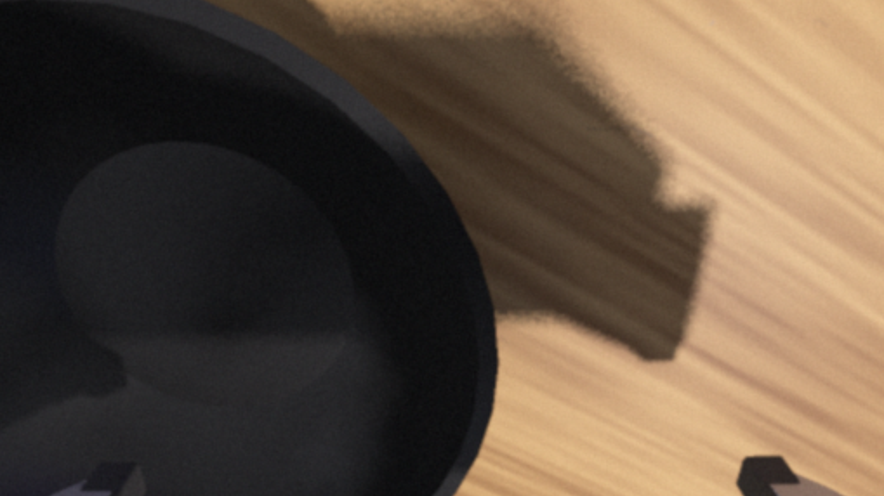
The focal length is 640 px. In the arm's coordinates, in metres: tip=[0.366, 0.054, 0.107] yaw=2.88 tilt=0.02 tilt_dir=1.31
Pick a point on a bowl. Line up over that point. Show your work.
Bowl: pixel (205, 290)
Going straight down, the gripper lands at: (442, 385)
Gap right in the image ≈ -0.044 m
Gap up in the image ≈ 0.025 m
Image right, in the arm's axes = (cos(yaw), sin(yaw)) = (cos(2.88), sin(2.88)) = (-0.966, 0.259)
Image up, in the arm's axes = (-sin(yaw), cos(yaw)) = (-0.259, -0.966)
Move = gap right * image right + gap up * image up = -0.044 * (-0.966, 0.259) + 0.025 * (-0.259, -0.966) = (0.036, -0.036) m
Goal = tip + move = (0.366, 0.054) + (0.036, -0.036) = (0.402, 0.018) m
Distance to move = sqrt(0.036^2 + (-0.036)^2) = 0.051 m
Lined up to begin with (within 0.02 m)? 0.051 >= 0.02, so no
